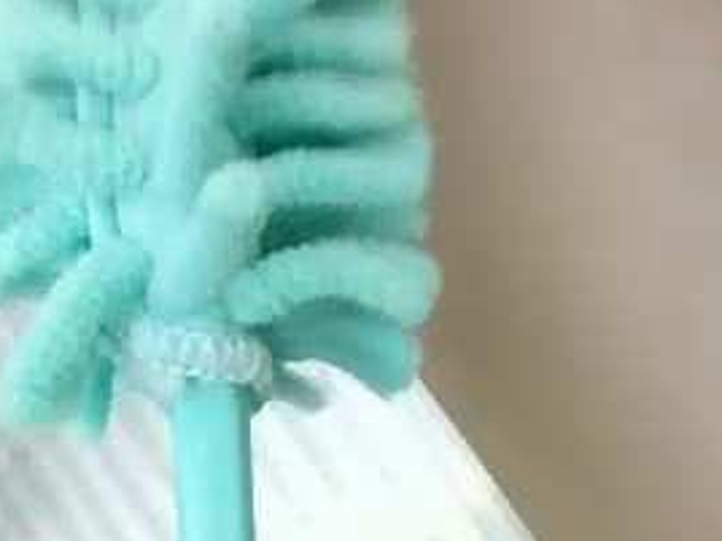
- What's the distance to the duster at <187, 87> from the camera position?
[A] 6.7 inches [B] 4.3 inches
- [B]
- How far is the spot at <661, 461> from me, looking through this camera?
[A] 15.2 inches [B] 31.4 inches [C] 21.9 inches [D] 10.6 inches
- [A]
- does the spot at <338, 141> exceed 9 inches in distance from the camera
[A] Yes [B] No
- [B]
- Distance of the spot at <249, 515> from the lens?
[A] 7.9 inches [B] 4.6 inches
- [B]
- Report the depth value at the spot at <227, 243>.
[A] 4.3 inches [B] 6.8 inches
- [A]
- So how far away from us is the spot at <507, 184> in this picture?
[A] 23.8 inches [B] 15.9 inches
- [B]
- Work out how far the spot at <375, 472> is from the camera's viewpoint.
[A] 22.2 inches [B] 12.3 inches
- [A]
